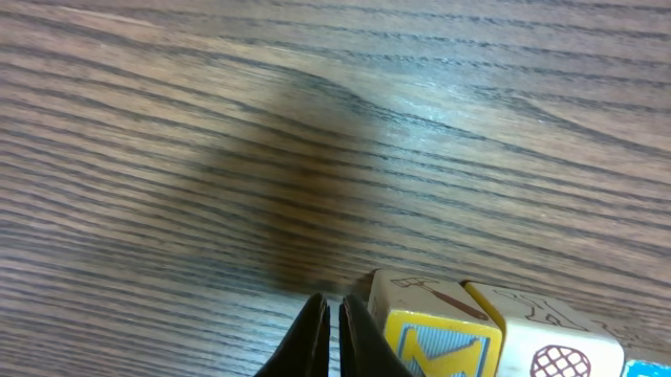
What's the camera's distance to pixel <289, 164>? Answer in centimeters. approx. 11.1 cm
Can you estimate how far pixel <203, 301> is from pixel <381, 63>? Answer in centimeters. approx. 9.9 cm
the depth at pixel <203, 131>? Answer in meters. approx. 0.111 m
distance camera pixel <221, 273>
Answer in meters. approx. 0.115 m
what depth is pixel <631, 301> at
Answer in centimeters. approx. 11.4 cm
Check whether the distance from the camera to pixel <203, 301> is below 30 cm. yes
